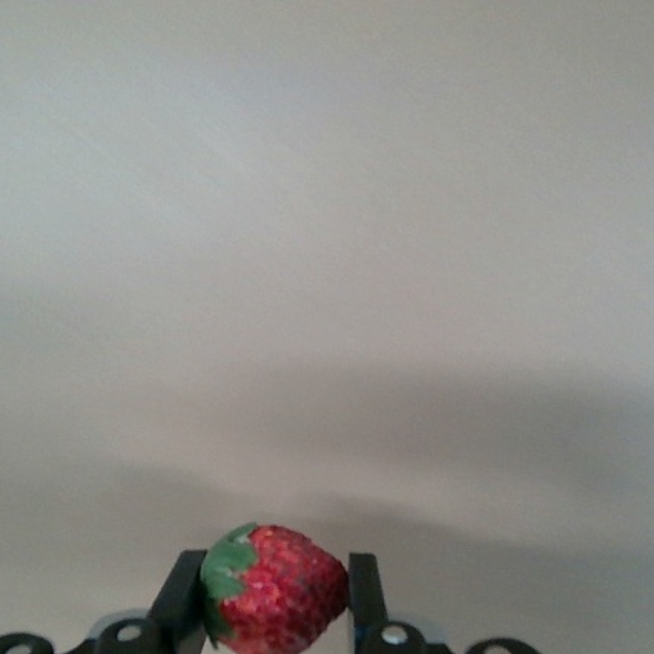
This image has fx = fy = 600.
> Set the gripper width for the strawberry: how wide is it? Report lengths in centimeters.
Just about 3.3 cm.
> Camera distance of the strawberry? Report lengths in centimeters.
The camera is 13.6 cm from the strawberry.
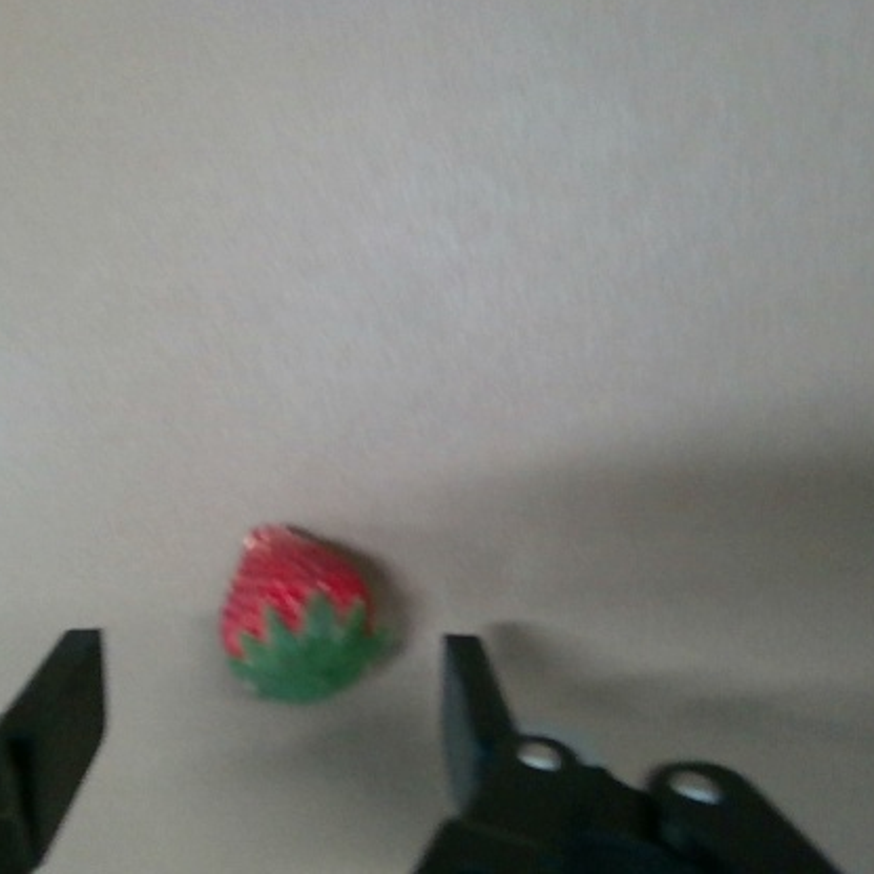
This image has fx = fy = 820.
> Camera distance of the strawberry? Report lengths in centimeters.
The camera is 17.3 cm from the strawberry.
